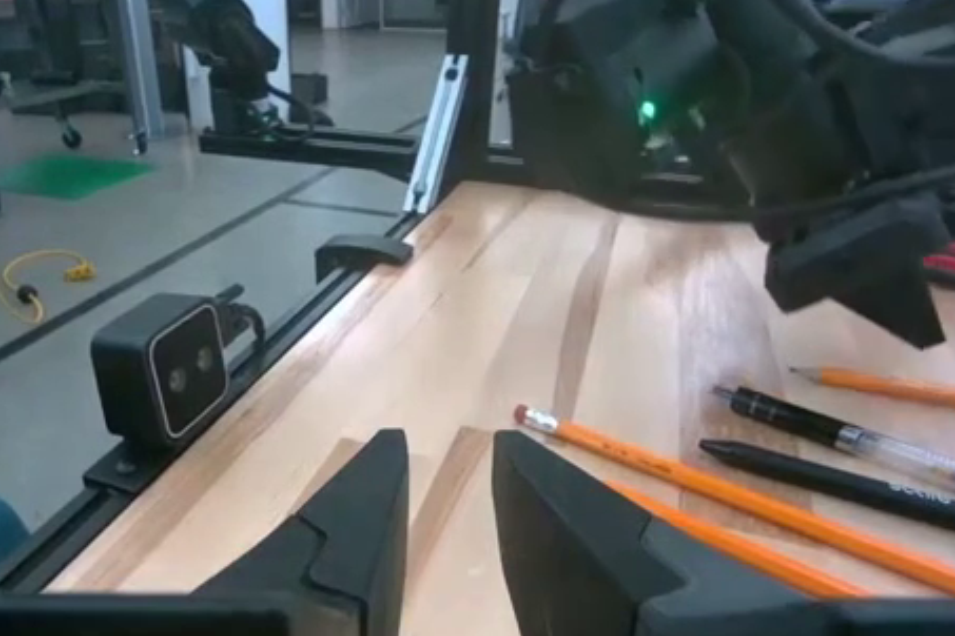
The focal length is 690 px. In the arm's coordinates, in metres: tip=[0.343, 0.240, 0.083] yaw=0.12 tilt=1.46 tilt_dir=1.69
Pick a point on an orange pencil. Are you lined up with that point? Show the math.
Orange pencil: pixel (901, 561)
Where the gripper would land if lowered vertically: below the image
Error right in the image ~ 0.161 m
Error up in the image ~ 0.076 m
Image right, in the arm's axes = (cos(yaw), sin(yaw)) = (cos(0.12), sin(0.12)) = (0.993, 0.120)
Image up, in the arm's axes = (-sin(yaw), cos(yaw)) = (-0.120, 0.993)
Move = error right * image right + error up * image up = 0.161 * (0.993, 0.120) + 0.076 * (-0.120, 0.993) = (0.151, 0.095) m
Target = tip + move = (0.343, 0.240) + (0.151, 0.095) = (0.494, 0.335) m
Distance to move = sqrt(0.151**2 + 0.095**2) = 0.178 m
Lined up (within 0.02 m)? 0.178 >= 0.02, so no
